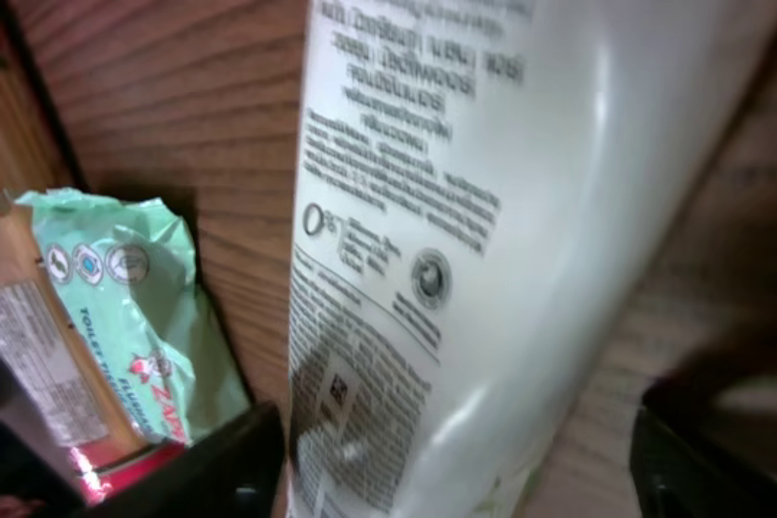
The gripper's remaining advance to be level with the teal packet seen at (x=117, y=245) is 2.7 inches.
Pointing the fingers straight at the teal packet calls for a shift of 4.4 inches to the left and 0.4 inches up.
